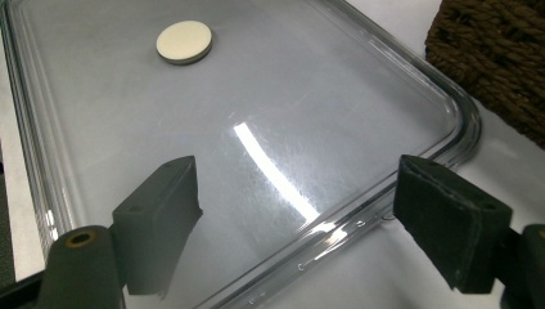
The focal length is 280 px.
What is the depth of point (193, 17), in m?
0.193
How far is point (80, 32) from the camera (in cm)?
19.6
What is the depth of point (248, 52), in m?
0.171
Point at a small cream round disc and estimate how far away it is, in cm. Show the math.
Location: (184, 40)
Endpoints: (157, 42), (211, 42)
Size in pixels = 211 - 157 = 54 px
Real size ≈ 3.5 cm
Depth = focal length * real size / size in pixels = 280 * 3.5 / 54 = 18.1 cm
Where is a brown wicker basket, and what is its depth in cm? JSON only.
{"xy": [485, 41], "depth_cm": 12.4}
